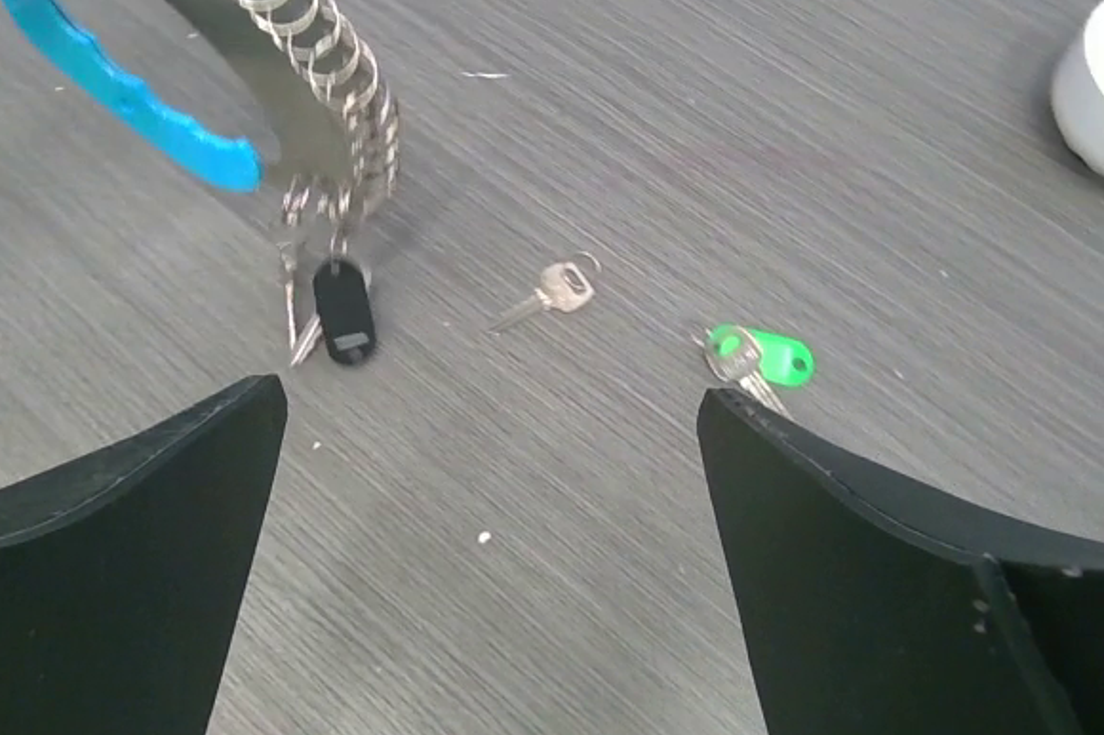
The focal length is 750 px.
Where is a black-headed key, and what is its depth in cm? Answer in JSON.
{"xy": [341, 290], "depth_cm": 32.4}
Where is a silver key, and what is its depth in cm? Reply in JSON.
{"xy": [566, 290], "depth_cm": 34.8}
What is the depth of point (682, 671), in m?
0.285
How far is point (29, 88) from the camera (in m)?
0.378
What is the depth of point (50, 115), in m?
0.373
